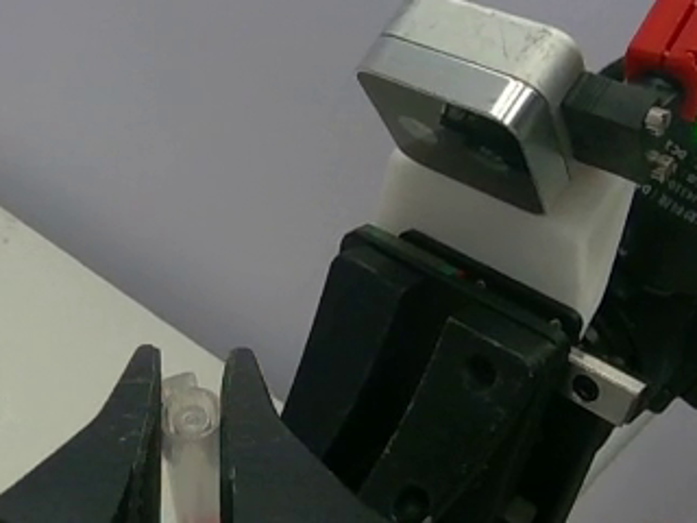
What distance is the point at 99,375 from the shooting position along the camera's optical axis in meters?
0.725

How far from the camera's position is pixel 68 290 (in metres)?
0.810

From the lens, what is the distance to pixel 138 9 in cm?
83.2

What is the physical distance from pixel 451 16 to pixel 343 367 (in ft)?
0.270

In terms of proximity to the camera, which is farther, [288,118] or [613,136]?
[288,118]

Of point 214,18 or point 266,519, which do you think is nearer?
point 266,519

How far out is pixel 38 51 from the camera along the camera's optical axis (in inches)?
34.02

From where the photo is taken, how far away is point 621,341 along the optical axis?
262 mm

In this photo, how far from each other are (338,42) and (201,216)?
0.739 ft

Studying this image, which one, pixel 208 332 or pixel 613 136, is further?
pixel 208 332

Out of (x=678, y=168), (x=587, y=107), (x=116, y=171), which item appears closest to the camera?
(x=587, y=107)

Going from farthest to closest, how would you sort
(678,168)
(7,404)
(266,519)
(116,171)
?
(116,171) > (7,404) > (678,168) > (266,519)

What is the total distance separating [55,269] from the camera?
0.828 metres

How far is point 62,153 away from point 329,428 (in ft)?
2.511

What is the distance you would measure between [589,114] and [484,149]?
0.84 inches

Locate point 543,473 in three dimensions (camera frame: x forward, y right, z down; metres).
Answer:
(0.215, 0.047, 0.052)

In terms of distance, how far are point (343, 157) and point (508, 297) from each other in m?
0.637

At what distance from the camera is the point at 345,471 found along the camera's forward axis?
0.208m

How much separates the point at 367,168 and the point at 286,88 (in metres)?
0.110

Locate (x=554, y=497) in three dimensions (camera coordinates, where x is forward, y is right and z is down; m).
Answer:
(0.215, 0.050, 0.058)

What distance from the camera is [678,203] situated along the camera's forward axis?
238 millimetres

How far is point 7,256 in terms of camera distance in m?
0.798

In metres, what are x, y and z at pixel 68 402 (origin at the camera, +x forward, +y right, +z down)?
(0.671, -0.229, 0.115)
